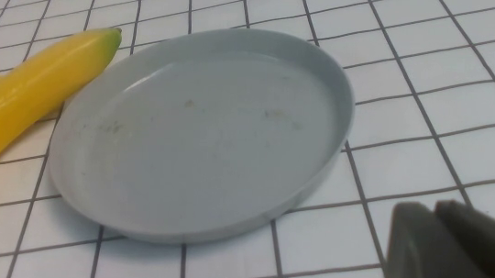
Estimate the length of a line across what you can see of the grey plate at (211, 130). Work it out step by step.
Actual size ≈ 17.8 cm
Edge pixels: (51, 175), (352, 99)
Size in pixels = sqrt((352 - 51)^2 + (175 - 99)^2) = 310 px
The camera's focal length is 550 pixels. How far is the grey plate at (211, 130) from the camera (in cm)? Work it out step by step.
Distance = focal length * actual size / size in pixels = 550 * 17.8 / 310 = 31.6 cm
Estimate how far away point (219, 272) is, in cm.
26.6
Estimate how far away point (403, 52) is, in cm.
37.0
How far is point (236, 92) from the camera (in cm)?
36.7
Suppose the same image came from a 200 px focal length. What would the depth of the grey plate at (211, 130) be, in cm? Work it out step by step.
Distance = focal length * actual size / size in pixels = 200 * 17.8 / 310 = 11.5 cm
